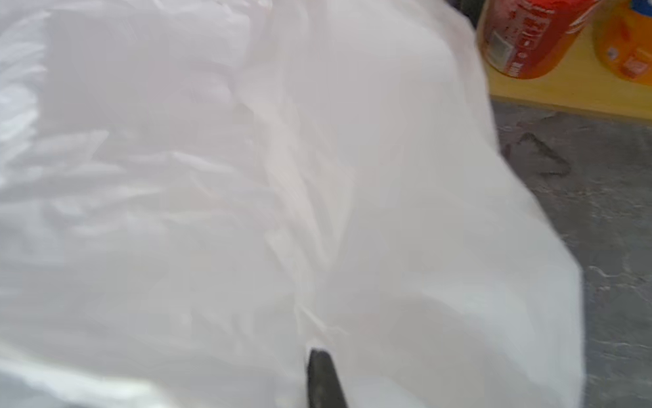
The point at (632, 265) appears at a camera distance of 33.3 cm.
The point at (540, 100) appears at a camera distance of 35.1 cm.
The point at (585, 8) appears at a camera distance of 26.1 cm.
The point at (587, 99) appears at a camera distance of 34.6 cm.
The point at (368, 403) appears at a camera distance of 10.6 cm.
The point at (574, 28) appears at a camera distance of 28.4 cm.
